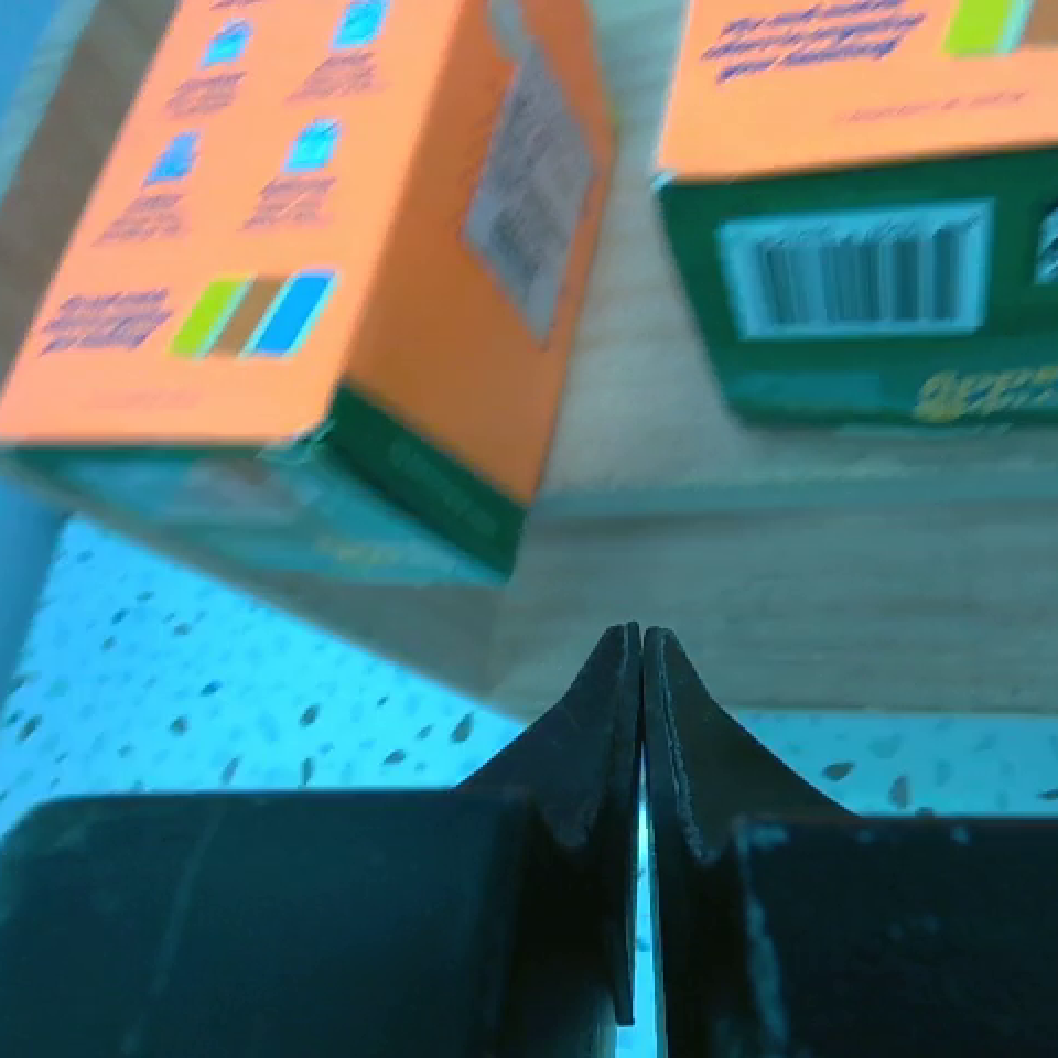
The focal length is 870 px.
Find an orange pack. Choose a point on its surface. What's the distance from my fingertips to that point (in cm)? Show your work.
Where the fingertips would meet: at (641, 647), depth ≈ 14.9 cm
Orange pack: at (296, 347), depth ≈ 12.7 cm
Forward = object depth − fingertip depth = 12.7 − 14.9 = -2.2 cm
Right of the fingertips ≈ -5.1 cm
Down from the fingertips ≈ -4.7 cm
Straight-line distance = √(forward² + right² + down²) = √((-2.2)² + (-5.1)² + (-4.7)²) = 7.3 cm
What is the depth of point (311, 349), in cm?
12.6
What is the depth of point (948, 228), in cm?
11.1
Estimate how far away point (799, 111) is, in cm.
11.0
